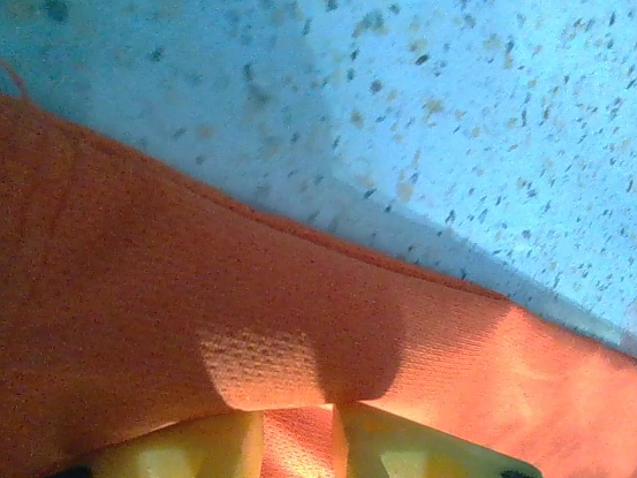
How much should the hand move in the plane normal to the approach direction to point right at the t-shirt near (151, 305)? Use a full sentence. The lateral and vertical move bringing the gripper in line with the t-shirt near (151, 305) is 0.021 meters left and 0.036 meters up.
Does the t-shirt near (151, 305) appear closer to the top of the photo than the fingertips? Yes.
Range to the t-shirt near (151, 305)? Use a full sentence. The distance from the camera to the t-shirt near (151, 305) is 0.066 meters.
